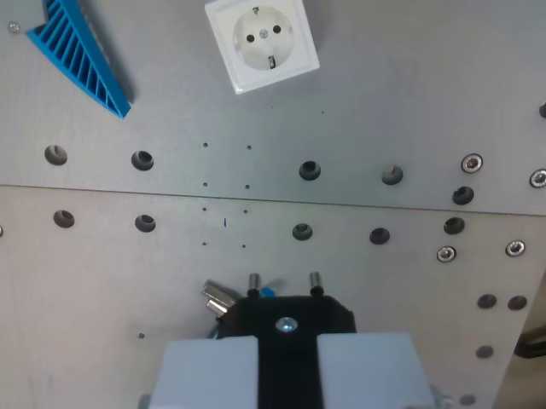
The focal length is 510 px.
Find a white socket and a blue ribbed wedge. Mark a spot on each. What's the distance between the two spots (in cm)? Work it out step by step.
White socket: at (264, 40), depth ~ 35.6 cm
Blue ribbed wedge: at (66, 42), depth ~ 36.5 cm
Offset across the image ~ 13.9 cm
Depth offset = 36.5 - 35.6 = 0.9 cm
Total distance = sqrt(offset across the image**2 + depth offset**2) = sqrt(13.9**2 + 0.9**2) = 13.9 cm
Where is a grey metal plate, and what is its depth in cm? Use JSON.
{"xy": [84, 287], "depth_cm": 49.6}
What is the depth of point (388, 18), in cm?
38.2
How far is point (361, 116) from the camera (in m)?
0.416
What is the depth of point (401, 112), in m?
0.416
